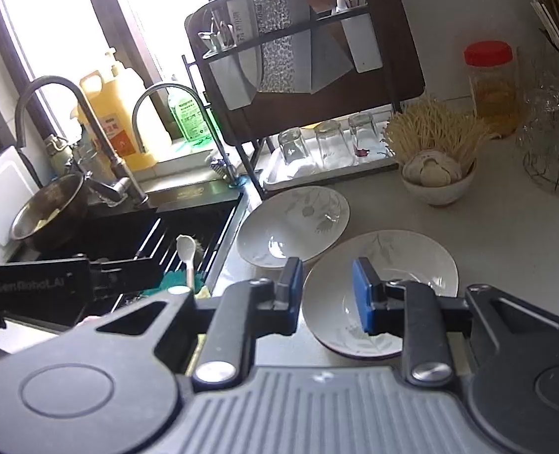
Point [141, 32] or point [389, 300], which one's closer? point [389, 300]
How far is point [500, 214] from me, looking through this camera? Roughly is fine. 46 cm
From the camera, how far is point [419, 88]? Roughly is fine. 60 cm
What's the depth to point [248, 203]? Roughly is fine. 73 cm
